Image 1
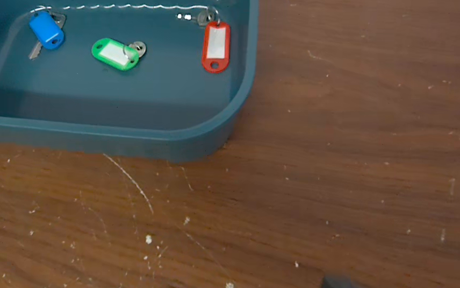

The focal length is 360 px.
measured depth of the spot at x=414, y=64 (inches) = 12.4
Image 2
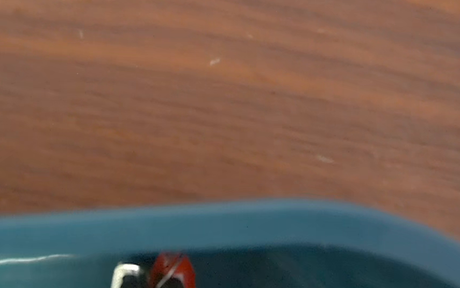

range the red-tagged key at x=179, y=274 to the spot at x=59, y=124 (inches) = 2.3
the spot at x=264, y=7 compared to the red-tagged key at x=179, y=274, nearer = red-tagged key at x=179, y=274
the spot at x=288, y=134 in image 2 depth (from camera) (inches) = 5.3
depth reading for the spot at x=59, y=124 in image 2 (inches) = 4.6
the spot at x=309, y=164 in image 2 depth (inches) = 5.3
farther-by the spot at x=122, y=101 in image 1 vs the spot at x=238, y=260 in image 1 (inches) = 1.7
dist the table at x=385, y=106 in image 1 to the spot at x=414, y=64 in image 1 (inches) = 1.7
